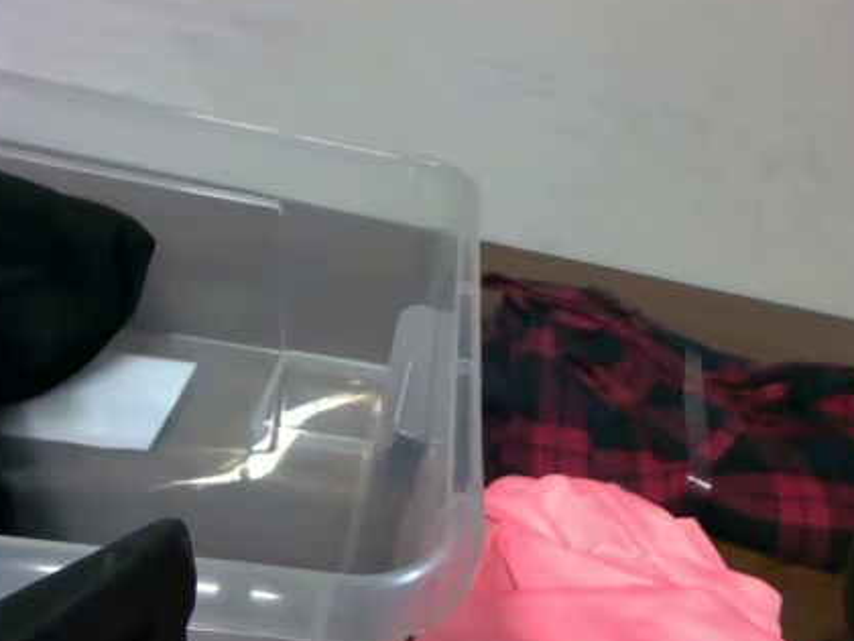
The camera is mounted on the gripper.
1. Scanning the photo from its left edge to its right, does the centre come after or before the black cloth at (9,263)?
1. before
2. after
2.
2. Measuring sideways from the plaid cloth at (796,469), which edge of the frame, right or left, could a ruler reach only in the longest distance?
1. right
2. left
2.
